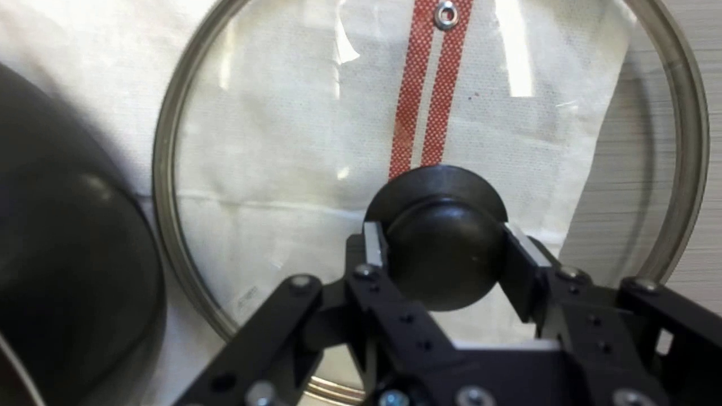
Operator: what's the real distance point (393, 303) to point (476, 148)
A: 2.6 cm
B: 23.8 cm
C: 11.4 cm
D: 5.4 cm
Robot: C
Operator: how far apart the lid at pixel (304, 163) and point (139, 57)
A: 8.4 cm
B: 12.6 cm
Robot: A
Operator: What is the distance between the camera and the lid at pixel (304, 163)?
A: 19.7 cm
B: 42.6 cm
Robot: A
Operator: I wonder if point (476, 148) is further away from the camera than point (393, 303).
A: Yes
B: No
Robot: A
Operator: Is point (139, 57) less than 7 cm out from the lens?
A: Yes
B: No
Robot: B
